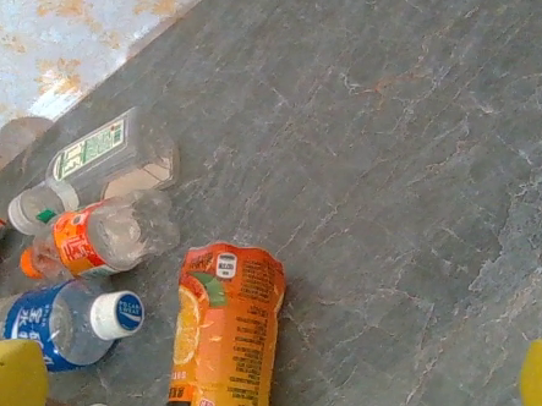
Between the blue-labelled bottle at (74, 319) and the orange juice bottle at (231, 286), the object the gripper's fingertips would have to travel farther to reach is the blue-labelled bottle.
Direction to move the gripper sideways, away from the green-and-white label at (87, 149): right.
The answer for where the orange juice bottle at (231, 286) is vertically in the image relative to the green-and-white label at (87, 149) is down.
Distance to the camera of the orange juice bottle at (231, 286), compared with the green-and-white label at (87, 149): closer.
